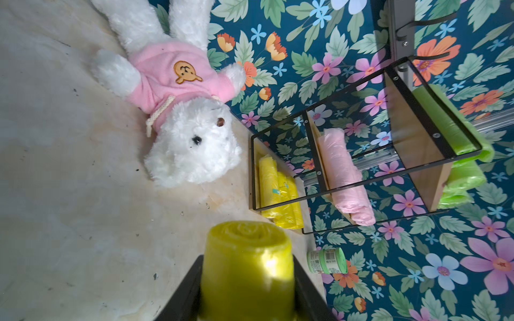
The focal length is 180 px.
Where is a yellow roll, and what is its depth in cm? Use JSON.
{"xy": [247, 283], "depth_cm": 6.5}
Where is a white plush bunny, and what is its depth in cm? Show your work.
Location: (166, 79)
Endpoints: (168, 35), (168, 186)
Apparent size = 186 - 35 = 151 px
Actual size ≈ 20.8 cm
Distance from the camera = focal length × actual size / apparent size = 180 × 20.8 / 151 = 24.8 cm
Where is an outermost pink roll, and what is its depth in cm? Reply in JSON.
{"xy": [352, 203], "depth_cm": 32.8}
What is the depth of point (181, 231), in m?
0.26
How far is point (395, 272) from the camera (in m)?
0.61
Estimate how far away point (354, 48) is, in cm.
41.6
